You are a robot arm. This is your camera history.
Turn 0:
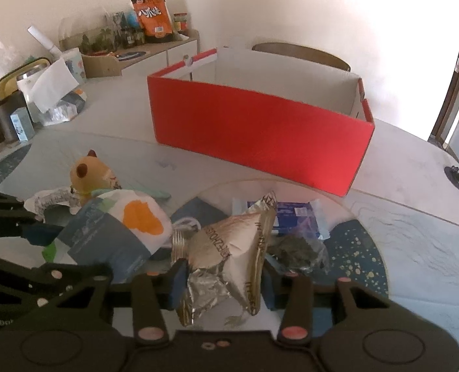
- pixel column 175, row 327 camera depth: 15.9 centimeters
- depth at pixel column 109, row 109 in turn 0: 46.2 centimeters
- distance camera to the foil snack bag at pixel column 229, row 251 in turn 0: 13.2 centimeters
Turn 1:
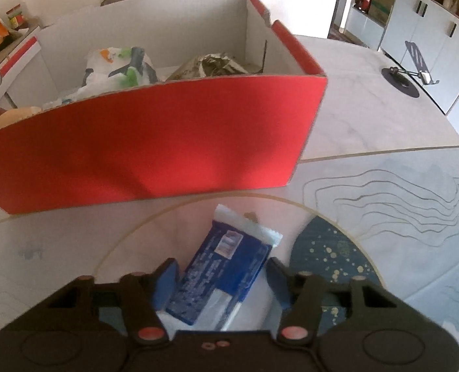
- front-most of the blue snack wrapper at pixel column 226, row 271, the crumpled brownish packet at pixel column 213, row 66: The blue snack wrapper
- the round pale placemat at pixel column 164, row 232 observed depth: 17.5 centimeters
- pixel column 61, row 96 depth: 26.9 centimeters
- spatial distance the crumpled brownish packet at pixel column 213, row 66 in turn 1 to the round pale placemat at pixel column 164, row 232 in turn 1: 15.9 centimeters
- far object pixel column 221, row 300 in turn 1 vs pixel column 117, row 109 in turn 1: Pixel column 221, row 300 in turn 1
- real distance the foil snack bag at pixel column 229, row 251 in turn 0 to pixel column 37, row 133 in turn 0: 52.8 centimeters
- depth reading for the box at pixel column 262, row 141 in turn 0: 28.1 centimeters
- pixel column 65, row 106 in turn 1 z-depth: 9.3 centimeters
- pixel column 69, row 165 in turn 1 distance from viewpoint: 13.2 centimeters
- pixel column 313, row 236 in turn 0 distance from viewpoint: 22.2 centimeters
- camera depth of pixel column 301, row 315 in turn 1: 6.2 centimeters
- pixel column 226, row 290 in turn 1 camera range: 12.6 centimeters
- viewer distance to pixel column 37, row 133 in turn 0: 40.6 centimeters
